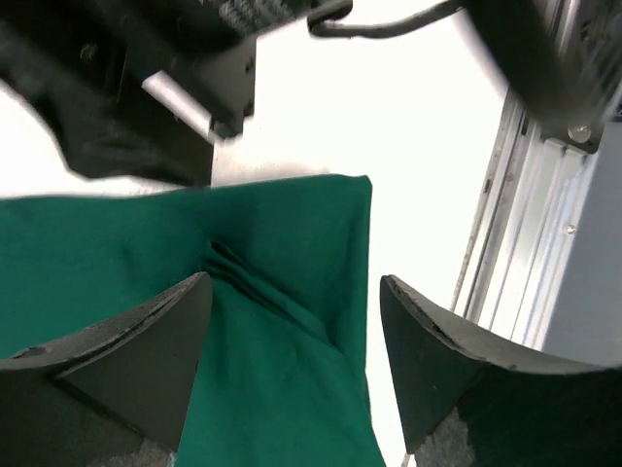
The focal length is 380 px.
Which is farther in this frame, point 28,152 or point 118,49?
point 28,152

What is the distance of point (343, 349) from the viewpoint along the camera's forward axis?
279mm

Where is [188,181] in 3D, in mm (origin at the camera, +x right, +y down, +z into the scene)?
(-47, -25, 152)

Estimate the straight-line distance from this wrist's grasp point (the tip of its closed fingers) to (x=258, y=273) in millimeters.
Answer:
124

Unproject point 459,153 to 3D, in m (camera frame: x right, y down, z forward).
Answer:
(0.149, -0.087, 0.365)

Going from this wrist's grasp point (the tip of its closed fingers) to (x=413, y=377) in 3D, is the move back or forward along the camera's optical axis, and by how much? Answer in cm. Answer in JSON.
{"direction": "back", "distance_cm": 4.8}

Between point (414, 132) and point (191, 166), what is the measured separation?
261mm

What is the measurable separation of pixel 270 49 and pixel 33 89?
23.7 centimetres

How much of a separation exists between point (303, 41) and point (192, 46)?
23.2 cm

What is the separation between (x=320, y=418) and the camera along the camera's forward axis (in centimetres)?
27.5

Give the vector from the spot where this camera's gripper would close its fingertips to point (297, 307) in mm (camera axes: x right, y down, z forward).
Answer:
(-1, 29, 125)

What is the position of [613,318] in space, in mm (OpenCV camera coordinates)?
(339, 82, 410)

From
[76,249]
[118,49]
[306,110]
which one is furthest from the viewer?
[306,110]

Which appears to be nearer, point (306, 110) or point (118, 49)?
point (118, 49)

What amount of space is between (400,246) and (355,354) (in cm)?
12.1

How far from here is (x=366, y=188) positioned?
0.937 ft

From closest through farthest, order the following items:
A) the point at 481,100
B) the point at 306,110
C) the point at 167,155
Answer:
the point at 167,155 → the point at 306,110 → the point at 481,100

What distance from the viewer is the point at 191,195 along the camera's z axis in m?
0.255

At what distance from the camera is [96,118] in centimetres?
11.4

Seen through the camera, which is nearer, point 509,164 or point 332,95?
point 332,95

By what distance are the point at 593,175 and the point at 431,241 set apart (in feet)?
0.695

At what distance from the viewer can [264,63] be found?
0.307 m

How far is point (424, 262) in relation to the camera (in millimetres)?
363

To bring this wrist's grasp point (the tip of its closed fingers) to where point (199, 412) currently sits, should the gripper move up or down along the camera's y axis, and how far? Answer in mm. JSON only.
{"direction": "down", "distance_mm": 98}

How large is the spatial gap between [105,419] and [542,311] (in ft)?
1.493

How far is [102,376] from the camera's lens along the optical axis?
7.2 cm

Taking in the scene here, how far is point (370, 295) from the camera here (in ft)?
1.138
